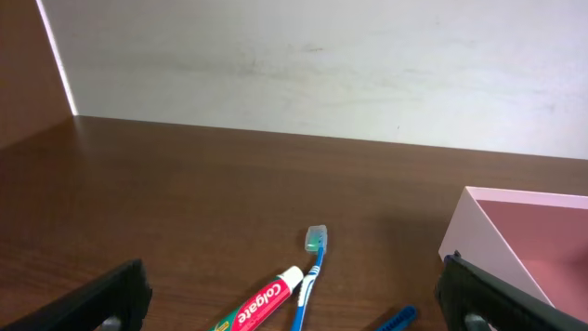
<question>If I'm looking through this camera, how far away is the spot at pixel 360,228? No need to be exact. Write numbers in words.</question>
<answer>three hundred eighty-four millimetres</answer>
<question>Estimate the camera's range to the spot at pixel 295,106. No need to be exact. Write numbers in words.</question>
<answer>six hundred five millimetres</answer>
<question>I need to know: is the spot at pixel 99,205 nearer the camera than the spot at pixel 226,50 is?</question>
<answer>yes</answer>
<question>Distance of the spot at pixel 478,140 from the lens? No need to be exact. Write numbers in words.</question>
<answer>five hundred ninety-nine millimetres</answer>
